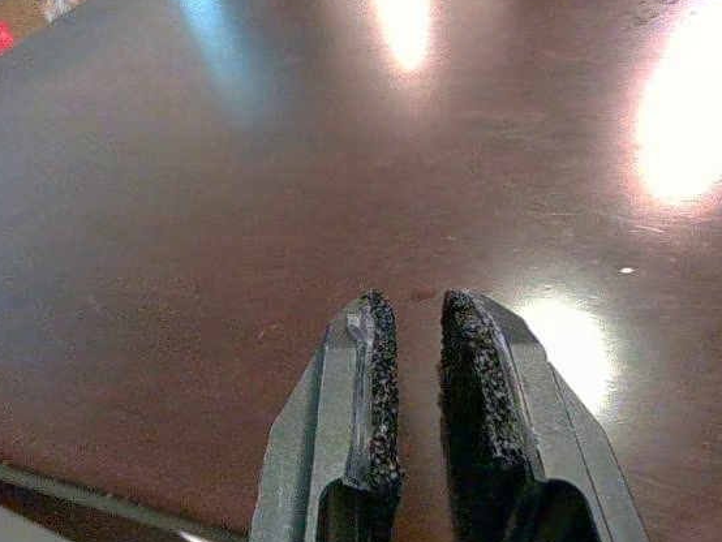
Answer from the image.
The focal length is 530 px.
Is the separation between point (518, 103) and the camera under 8 centimeters?
(1) Yes (2) No
Answer: 2
Report the depth value at point (714, 258).
(1) 12.3 centimeters (2) 7.3 centimeters
Answer: 1
Distance of point (486, 532) from the lens?
(1) 12.0 centimeters (2) 7.7 centimeters
Answer: 2
I'd like to know the distance between point (263, 511) and point (518, 103).
(1) 30.6 centimeters (2) 16.4 centimeters (3) 8.8 centimeters
Answer: 2
What distance is point (589, 504) from the camera at?
(1) 6.3 centimeters (2) 3.3 centimeters (3) 1.7 centimeters
Answer: 1
Determine the distance from point (308, 209) to point (714, 258).
(1) 7.6 centimeters (2) 11.1 centimeters
Answer: 2
